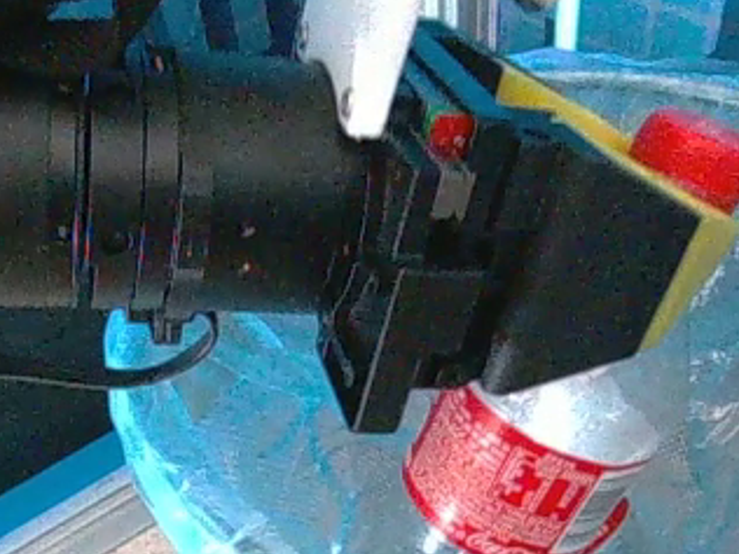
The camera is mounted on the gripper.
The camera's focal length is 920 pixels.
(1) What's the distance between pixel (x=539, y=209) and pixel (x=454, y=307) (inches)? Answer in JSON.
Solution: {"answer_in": 1.1}
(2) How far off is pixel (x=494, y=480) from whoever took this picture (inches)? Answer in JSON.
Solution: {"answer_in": 9.6}
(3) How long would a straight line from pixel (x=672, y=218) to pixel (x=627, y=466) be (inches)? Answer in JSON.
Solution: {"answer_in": 3.0}
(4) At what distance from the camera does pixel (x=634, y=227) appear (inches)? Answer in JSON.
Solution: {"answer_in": 7.8}
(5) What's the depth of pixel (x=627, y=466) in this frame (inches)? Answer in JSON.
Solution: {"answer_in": 9.6}
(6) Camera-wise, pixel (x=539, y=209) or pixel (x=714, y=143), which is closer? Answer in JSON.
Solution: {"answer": "pixel (x=539, y=209)"}
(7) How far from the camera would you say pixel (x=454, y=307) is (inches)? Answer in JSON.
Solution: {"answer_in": 7.2}
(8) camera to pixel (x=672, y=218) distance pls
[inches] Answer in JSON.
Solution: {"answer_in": 7.8}
